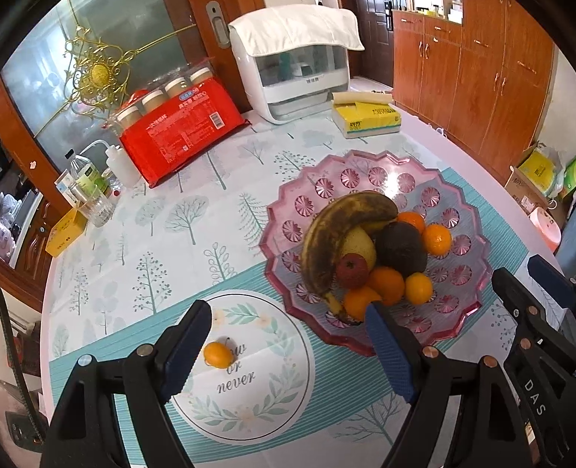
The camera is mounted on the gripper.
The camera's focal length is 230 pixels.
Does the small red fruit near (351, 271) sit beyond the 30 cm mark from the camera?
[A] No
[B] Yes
[A]
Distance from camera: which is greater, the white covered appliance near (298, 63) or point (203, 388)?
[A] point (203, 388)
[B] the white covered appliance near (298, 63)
[B]
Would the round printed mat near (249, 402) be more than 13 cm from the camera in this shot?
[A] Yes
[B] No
[A]
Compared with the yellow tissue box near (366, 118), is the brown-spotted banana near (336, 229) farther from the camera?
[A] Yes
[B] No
[B]
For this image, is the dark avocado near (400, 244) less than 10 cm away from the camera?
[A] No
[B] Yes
[A]
